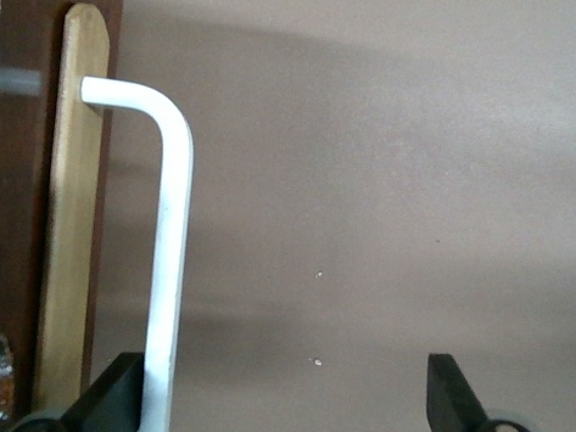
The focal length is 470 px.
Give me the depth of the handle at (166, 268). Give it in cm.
13.5 centimeters
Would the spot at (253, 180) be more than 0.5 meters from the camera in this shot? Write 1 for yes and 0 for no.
0
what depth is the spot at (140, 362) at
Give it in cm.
14.8 centimeters
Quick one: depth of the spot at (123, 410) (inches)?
5.3 inches
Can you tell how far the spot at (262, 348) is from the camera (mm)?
294 millimeters
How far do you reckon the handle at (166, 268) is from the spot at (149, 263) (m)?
0.164 meters
